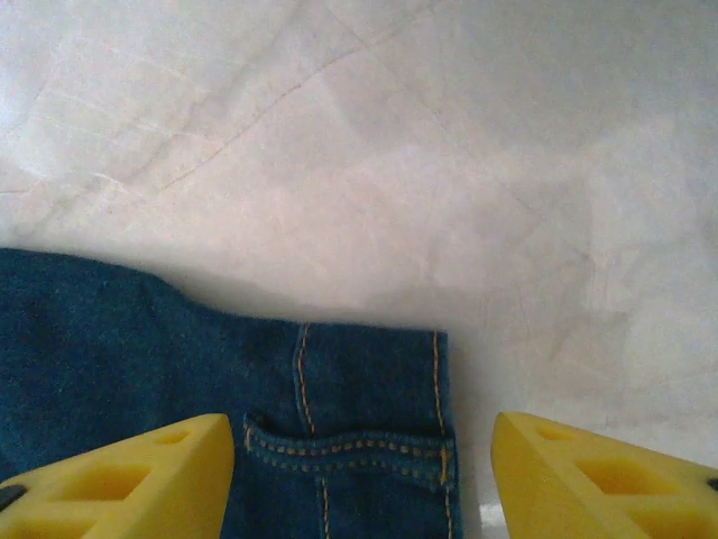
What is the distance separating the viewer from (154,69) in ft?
0.487

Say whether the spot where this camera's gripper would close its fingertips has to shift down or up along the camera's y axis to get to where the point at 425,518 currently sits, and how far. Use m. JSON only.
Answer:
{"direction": "down", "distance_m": 0.029}

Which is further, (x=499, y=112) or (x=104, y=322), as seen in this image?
(x=104, y=322)

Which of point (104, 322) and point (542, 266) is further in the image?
point (104, 322)

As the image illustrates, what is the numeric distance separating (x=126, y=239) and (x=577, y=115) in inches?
5.91

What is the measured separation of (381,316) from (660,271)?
71 mm

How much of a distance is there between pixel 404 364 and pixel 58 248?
14.6 cm

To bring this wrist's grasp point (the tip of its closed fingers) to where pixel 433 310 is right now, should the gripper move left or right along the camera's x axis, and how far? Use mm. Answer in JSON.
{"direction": "right", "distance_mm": 21}

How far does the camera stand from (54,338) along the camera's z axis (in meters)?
0.159

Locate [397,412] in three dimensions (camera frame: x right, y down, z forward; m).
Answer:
(0.012, 0.037, 0.115)

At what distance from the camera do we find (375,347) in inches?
4.67

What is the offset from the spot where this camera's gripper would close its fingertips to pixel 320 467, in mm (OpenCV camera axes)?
(-11, 19, 29)

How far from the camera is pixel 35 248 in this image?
178mm

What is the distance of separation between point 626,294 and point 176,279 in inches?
5.39

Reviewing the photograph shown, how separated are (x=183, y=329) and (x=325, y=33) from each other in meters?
0.100

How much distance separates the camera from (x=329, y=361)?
0.395ft

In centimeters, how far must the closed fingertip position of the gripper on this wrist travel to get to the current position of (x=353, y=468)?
3.2

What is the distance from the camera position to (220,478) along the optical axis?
0.087 meters

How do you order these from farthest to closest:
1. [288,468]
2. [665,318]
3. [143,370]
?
[143,370], [288,468], [665,318]

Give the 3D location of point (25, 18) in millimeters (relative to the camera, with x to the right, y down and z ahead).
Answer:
(-125, -96, 167)

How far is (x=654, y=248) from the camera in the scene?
104 millimetres

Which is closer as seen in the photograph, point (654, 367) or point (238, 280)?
point (654, 367)

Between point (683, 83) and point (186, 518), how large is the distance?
134 mm

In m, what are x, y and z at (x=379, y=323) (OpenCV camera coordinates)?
(0.008, 0.016, 0.130)

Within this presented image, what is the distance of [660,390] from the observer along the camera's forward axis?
106mm

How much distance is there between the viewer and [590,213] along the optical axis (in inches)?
4.24

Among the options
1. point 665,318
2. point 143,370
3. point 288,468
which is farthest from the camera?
point 143,370
